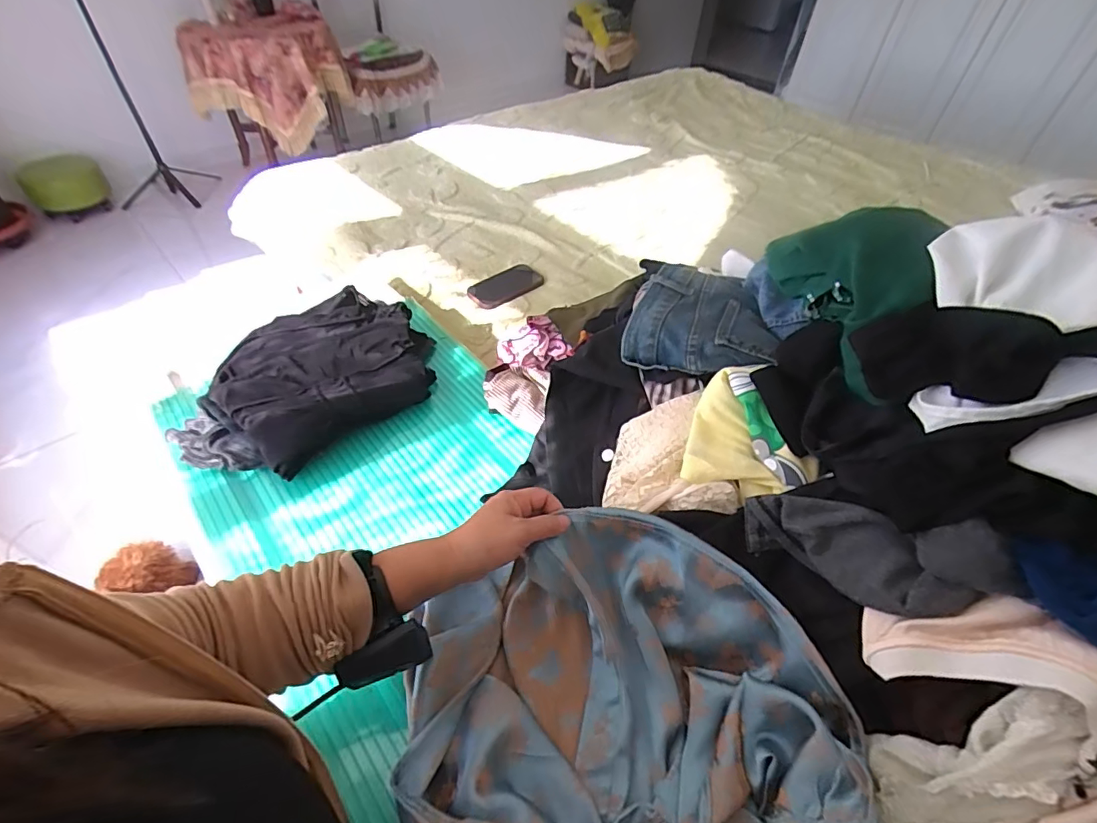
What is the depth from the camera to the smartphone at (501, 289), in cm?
99.8
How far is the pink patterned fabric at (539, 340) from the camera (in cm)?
86.2
